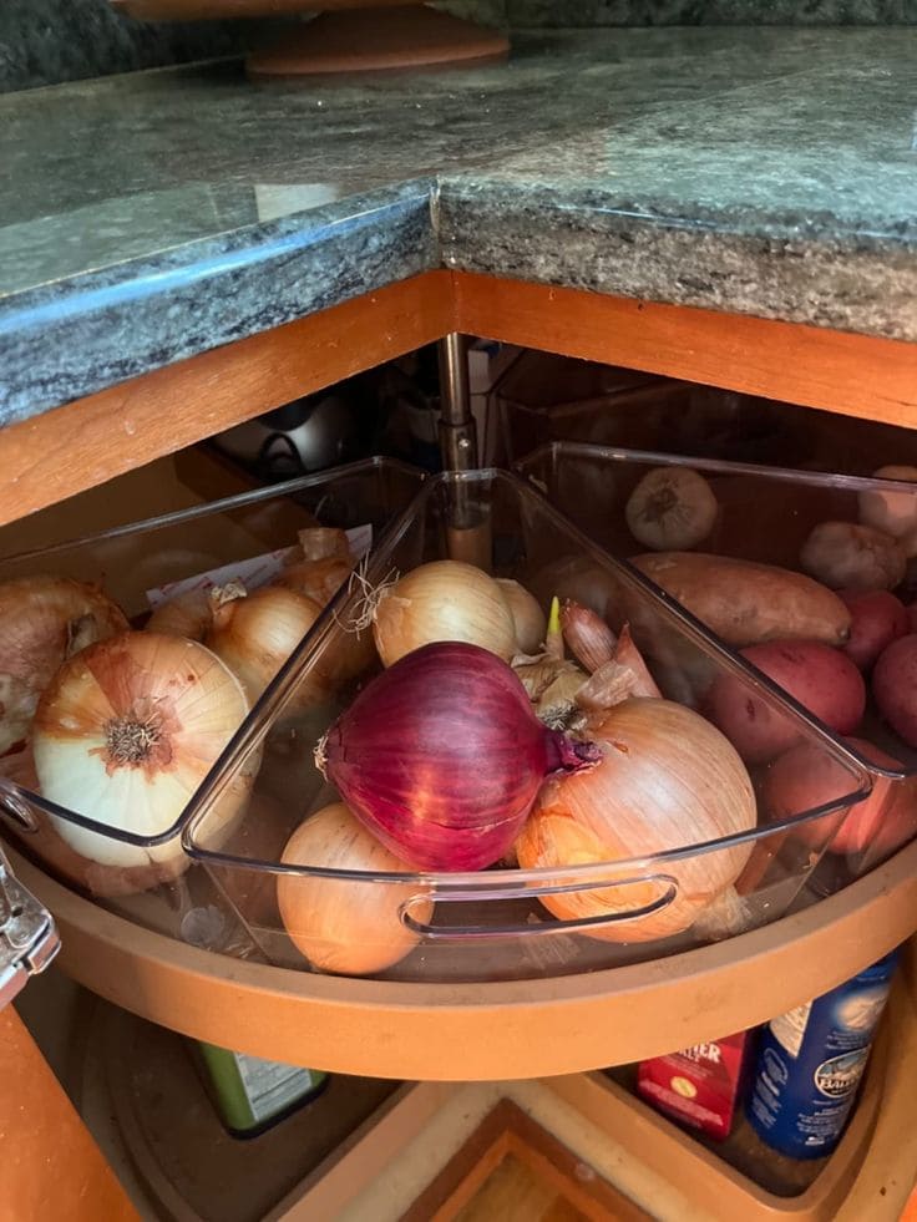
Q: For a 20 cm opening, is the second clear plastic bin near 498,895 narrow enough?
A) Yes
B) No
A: B) No
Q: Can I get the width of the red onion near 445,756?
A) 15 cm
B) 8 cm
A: B) 8 cm
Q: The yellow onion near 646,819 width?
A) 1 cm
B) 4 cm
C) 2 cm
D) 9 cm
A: D) 9 cm
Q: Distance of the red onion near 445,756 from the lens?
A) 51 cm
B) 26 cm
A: A) 51 cm
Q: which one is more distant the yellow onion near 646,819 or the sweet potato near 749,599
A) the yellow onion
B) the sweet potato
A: B) the sweet potato
